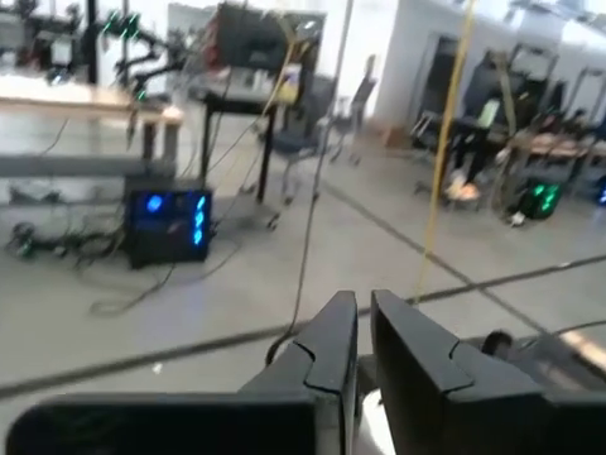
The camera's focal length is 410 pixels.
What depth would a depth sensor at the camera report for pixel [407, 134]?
6.2 metres
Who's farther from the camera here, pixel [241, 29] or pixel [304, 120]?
Pixel [304, 120]
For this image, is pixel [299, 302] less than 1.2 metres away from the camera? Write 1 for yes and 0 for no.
0
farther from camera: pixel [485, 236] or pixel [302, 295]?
Pixel [485, 236]
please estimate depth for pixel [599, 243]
4.3 metres
